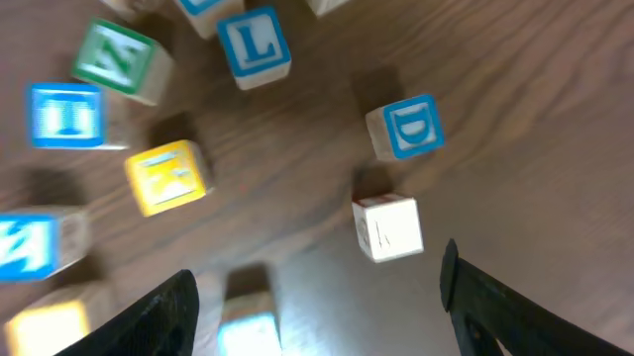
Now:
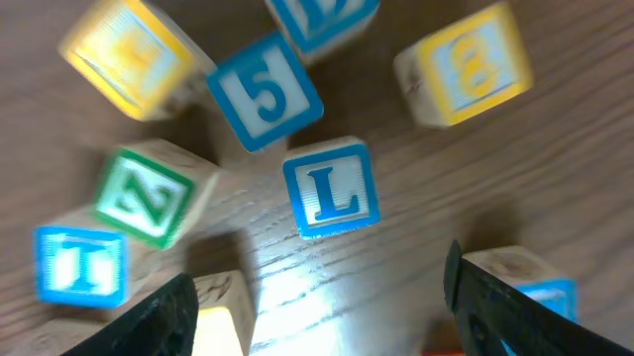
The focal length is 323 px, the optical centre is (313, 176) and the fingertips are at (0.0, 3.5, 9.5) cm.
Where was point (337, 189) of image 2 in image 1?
[257, 40]
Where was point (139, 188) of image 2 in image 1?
[111, 47]
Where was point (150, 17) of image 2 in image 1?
out of view
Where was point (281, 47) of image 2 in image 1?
out of view
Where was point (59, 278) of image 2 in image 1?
[50, 127]
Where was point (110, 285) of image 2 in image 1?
[93, 130]
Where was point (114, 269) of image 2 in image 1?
[95, 117]
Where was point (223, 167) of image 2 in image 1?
[174, 56]
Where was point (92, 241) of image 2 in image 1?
[76, 92]
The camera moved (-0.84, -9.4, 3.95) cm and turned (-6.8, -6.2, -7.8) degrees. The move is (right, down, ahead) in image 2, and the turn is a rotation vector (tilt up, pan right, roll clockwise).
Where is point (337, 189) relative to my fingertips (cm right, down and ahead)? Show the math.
Same point in image 1: (257, 40)
Lens distortion: small
With the camera's turn undone = (257, 40) rotated by (6.8, 6.2, 7.8) degrees = (313, -10)
Shift in y = -10 − 189 = -199 px
Pixels from centre = -10 − 176 = -186 px
Depth = (focal length × move down − pixels from centre × move ahead) ÷ shift = (323 × (-9.4) − (-186) × 3.95) ÷ (-199) = (-3036.2 − (-734.7)) ÷ (-199) = -2301.5 ÷ (-199) = 11.6 cm
Right of the camera = (x − centre x) × depth ÷ focal length = (337 − 313) × 11.6 ÷ 323 = 0.9 cm
Down from the camera = (y − centre y) × depth ÷ focal length = (189 − 176) × 11.6 ÷ 323 = 0.5 cm
Offset = (right, down, depth) − fingertips = (0.9, 0.5, 11.6) − (0.0, 3.5, 9.5) = (0.9, -3.0, 2.1) cm
Between the fingers? no
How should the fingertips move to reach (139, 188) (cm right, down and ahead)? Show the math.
Same point in image 1: (111, 47)
Lens distortion: small
With the camera's turn undone = (111, 47) rotated by (6.8, 6.2, 7.8) degrees = (168, -15)
Shift in y = -15 − 188 = -203 px
Pixels from centre = -15 − 176 = -191 px
Depth = (focal length × move down − pixels from centre × move ahead) ÷ shift = (323 × (-9.4) − (-191) × 3.95) ÷ (-203) = (-3036.2 − (-754.45)) ÷ (-203) = -2281.75 ÷ (-203) = 11.2 cm
Right of the camera = (x − centre x) × depth ÷ focal length = (139 − 313) × 11.2 ÷ 323 = -6.0 cm
Down from the camera = (y − centre y) × depth ÷ focal length = (188 − 176) × 11.2 ÷ 323 = 0.4 cm
Offset = (right, down, depth) − fingertips = (-6.0, 0.4, 11.2) − (0.0, 3.5, 9.5) = (-6.0, -3.1, 1.7) cm
Between the fingers? no
